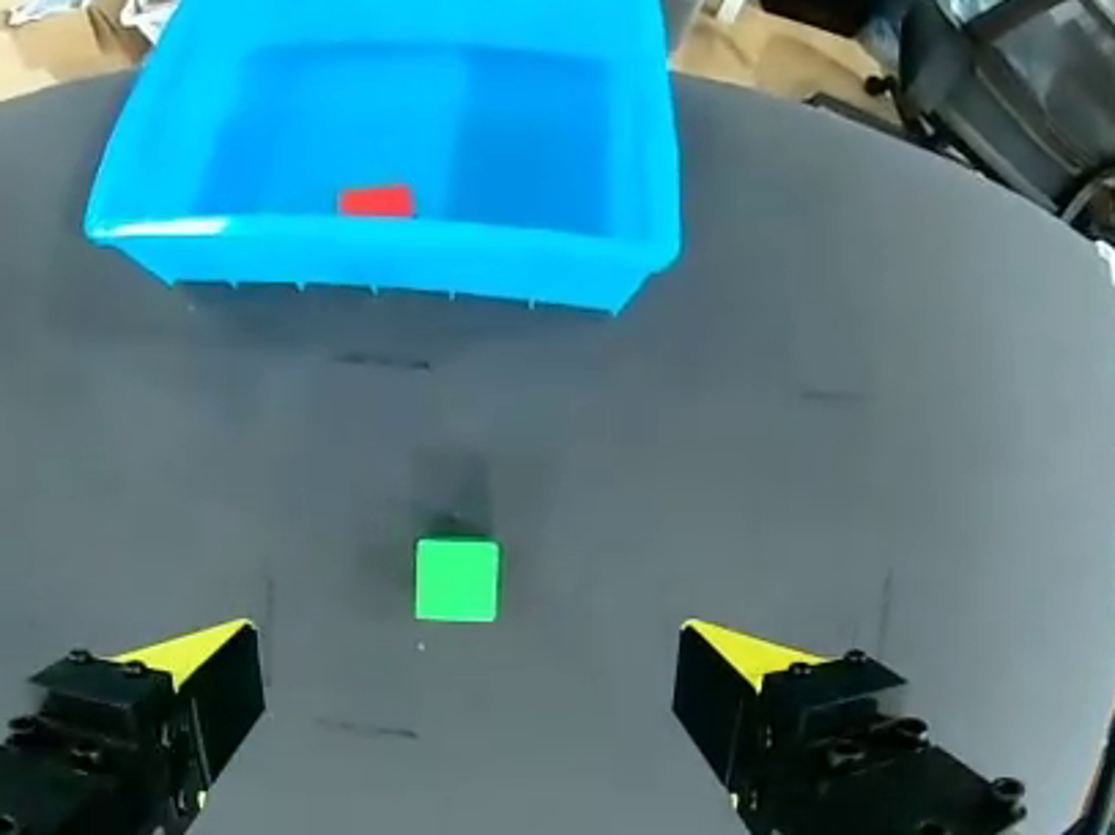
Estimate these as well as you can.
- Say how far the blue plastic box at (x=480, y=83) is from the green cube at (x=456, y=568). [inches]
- 9.2 in
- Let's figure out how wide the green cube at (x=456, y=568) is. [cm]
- 2.8 cm
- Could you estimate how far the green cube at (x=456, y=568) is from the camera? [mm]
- 202 mm
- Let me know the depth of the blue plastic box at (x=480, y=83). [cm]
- 25.9 cm
